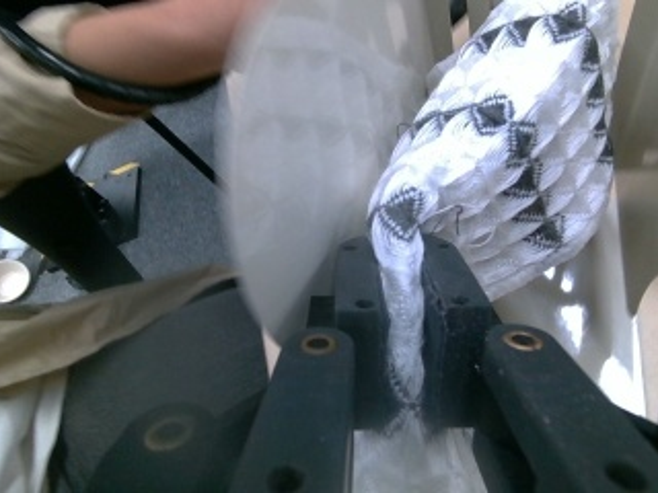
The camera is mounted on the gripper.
(1) depth of pixel column 120, row 33
[millimetres] Reply in plain English.
Solution: From the viewpoint of this photo, pixel column 120, row 33 is 242 mm away.
(2) Camera distance of pixel column 408, row 190 in millimetres? Reply in plain English.
Solution: The depth of pixel column 408, row 190 is 101 mm.
(3) distance camera pixel column 488, row 150
[millimetres] Reply in plain English.
Solution: The estimated depth of pixel column 488, row 150 from the camera is 101 mm.
